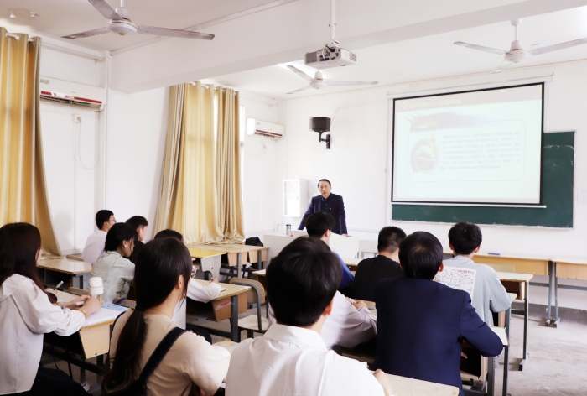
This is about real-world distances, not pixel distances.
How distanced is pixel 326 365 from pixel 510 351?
3.91m

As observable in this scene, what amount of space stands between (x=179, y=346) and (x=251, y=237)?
5.57 meters

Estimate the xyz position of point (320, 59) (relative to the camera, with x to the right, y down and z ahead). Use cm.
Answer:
(22, -113, 347)

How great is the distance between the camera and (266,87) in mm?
7160

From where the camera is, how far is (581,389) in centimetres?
332

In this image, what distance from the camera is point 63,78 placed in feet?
16.9

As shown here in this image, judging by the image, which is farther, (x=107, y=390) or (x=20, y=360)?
(x=20, y=360)

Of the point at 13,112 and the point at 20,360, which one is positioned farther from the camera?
the point at 13,112

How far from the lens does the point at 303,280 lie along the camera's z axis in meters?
1.07

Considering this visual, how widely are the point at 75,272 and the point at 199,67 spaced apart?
2.43 m

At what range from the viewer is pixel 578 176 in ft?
17.8

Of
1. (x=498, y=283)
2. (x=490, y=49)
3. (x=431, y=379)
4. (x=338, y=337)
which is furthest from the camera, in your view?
(x=490, y=49)

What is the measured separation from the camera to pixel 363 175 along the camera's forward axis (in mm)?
7137

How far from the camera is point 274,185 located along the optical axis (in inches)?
321

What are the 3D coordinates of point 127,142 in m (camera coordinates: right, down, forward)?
(-2.25, -0.75, 5.72)

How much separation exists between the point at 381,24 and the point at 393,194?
381cm

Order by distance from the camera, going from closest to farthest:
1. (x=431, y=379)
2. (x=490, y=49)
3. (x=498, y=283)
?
(x=431, y=379)
(x=498, y=283)
(x=490, y=49)

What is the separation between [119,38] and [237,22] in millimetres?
1644

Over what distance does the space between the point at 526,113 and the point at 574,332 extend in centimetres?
282

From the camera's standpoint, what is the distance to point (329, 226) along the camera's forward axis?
3.29 m

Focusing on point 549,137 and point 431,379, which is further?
point 549,137

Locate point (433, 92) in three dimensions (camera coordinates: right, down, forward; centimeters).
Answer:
(212, -159, 641)

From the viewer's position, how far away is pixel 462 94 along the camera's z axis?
618cm
